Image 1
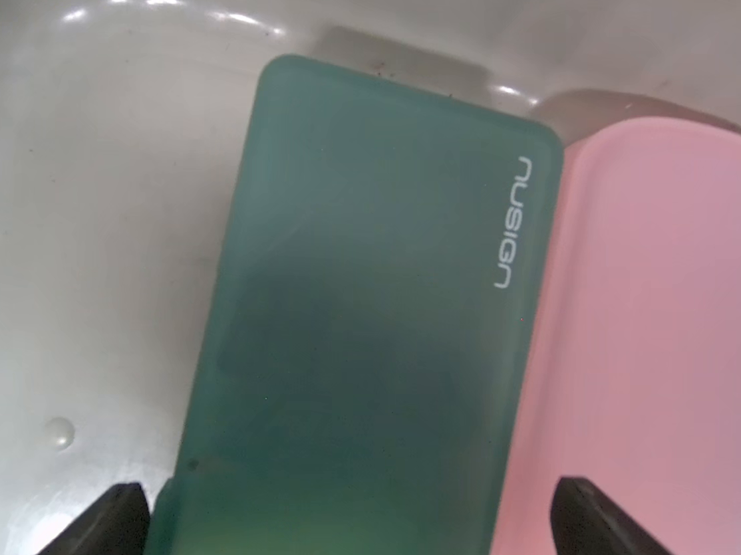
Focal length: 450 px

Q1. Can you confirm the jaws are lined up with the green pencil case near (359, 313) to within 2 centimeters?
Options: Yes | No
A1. No

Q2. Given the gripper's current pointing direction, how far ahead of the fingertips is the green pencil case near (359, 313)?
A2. 1.6 centimeters

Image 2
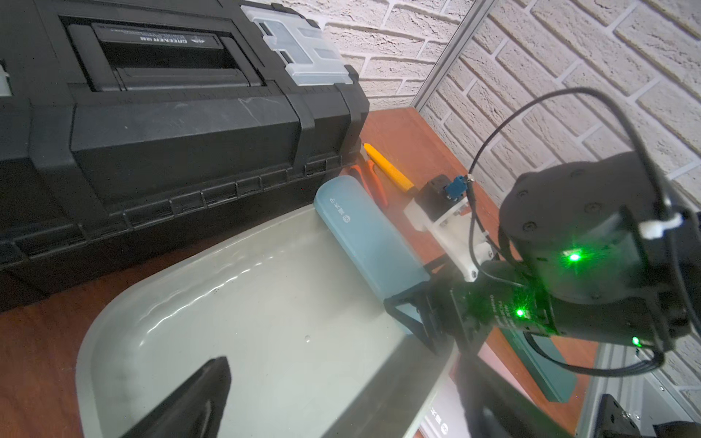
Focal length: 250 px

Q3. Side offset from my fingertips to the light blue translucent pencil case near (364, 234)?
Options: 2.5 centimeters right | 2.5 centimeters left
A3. 2.5 centimeters right

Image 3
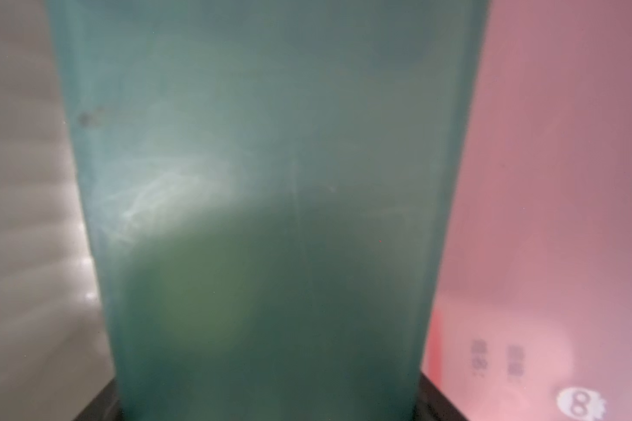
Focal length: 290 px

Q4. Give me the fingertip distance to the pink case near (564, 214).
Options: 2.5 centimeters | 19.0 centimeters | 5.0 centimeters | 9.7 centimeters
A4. 9.7 centimeters

